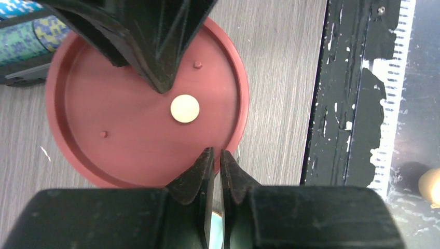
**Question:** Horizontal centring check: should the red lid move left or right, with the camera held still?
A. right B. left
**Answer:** A.

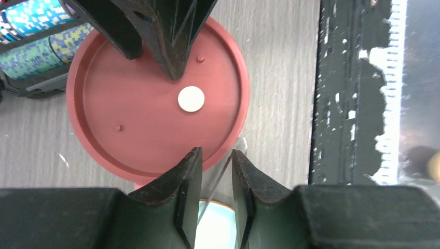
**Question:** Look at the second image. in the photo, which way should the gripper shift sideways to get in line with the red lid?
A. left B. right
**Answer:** A.

